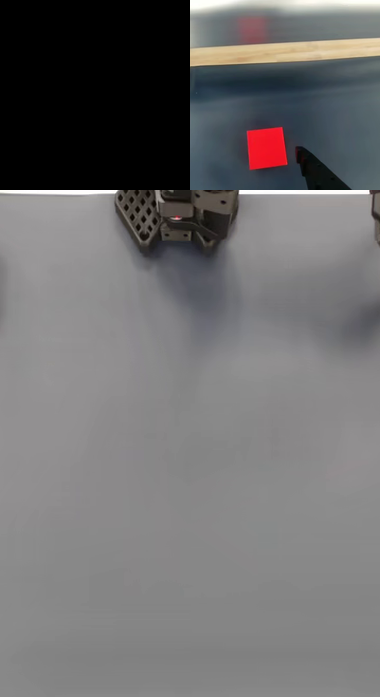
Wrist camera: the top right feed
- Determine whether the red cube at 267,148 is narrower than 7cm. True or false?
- True.
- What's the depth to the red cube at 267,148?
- The distance from the camera to the red cube at 267,148 is 11.5cm.
